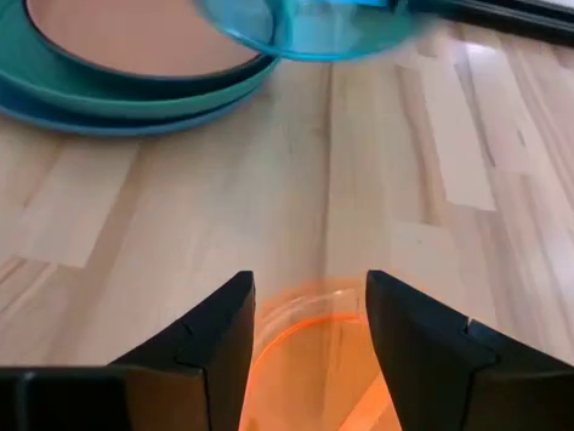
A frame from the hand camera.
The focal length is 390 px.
Input: What's the range from the camera to the spot at pixel (x=342, y=281)?
Output: 244mm.
Input: What's the range from the camera to the spot at pixel (x=123, y=268)?
Output: 220mm.
Input: What's the range from the camera to the spot at pixel (x=21, y=130)?
Output: 264mm.
Input: What's the range from the camera to the spot at pixel (x=426, y=298)?
Output: 87mm.
Input: What's the range from the camera to the spot at pixel (x=202, y=96)?
Output: 262mm.
